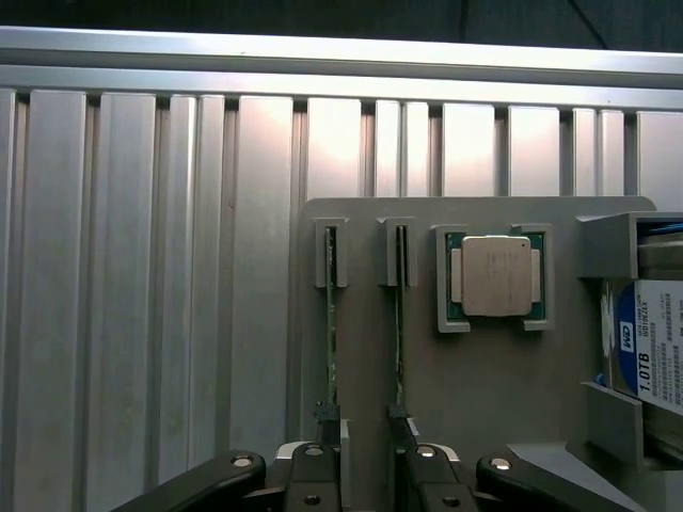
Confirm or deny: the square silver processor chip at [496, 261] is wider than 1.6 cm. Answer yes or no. yes
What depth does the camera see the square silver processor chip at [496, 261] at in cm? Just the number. 22.4
